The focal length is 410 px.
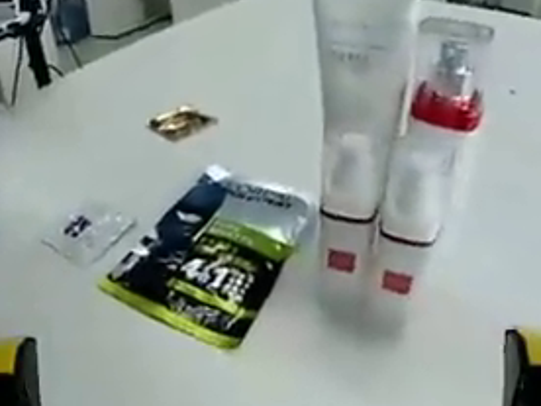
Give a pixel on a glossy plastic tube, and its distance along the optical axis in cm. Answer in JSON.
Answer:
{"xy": [357, 108], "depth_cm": 22.4}

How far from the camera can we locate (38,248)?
0.317m

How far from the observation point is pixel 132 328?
25.4 centimetres

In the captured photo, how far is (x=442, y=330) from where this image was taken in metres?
0.234

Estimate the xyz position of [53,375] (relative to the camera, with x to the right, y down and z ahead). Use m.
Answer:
(-0.136, 0.114, 0.221)

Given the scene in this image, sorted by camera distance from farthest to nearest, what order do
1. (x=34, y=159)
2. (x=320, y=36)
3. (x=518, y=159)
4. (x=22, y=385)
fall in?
(x=34, y=159)
(x=518, y=159)
(x=320, y=36)
(x=22, y=385)

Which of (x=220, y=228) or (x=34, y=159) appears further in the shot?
(x=34, y=159)

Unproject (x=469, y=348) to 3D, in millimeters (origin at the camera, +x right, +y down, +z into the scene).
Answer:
(120, 92, 221)

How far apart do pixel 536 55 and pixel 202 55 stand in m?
0.617

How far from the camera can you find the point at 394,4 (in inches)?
7.30

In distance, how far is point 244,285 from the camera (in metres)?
0.275

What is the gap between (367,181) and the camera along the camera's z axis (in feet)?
0.632

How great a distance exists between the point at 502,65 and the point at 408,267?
0.554 m

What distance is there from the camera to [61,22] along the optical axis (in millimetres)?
3366

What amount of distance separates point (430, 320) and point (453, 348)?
25mm

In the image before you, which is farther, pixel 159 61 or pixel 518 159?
pixel 159 61

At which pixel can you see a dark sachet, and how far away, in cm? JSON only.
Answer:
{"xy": [204, 250], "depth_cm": 30.1}

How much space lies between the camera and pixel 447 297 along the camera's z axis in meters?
0.254

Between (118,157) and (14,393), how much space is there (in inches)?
14.95
